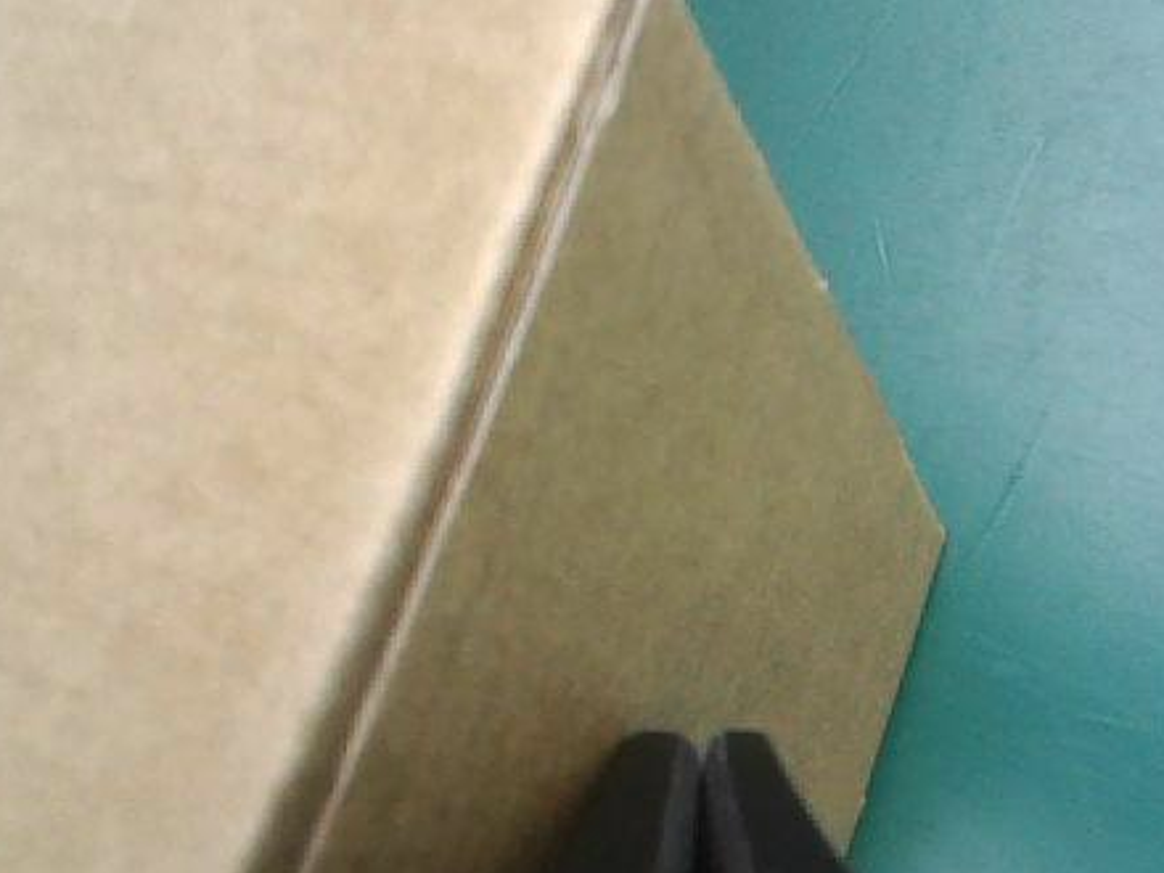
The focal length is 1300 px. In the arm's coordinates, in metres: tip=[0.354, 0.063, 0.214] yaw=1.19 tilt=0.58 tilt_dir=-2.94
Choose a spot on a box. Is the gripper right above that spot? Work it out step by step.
Box: pixel (363, 424)
Where the gripper would land: (929, 733)
Offset right in the image ≈ -0.008 m
Offset up in the image ≈ 0.031 m
Image right, in the arm's axes = (cos(yaw), sin(yaw)) = (cos(1.19), sin(1.19)) = (0.372, 0.928)
Image up, in the arm's axes = (-sin(yaw), cos(yaw)) = (-0.928, 0.372)
Move = offset right × image right + offset up × image up = -0.008 × (0.372, 0.928) + 0.031 × (-0.928, 0.372) = (-0.032, 0.004) m
Goal = tip + move = (0.354, 0.063) + (-0.032, 0.004) = (0.322, 0.067) m
Length of the move = √((-0.032)² + 0.004²) = 0.032 m
Lined up (within 0.02 m)? 0.032 ≥ 0.02, so no
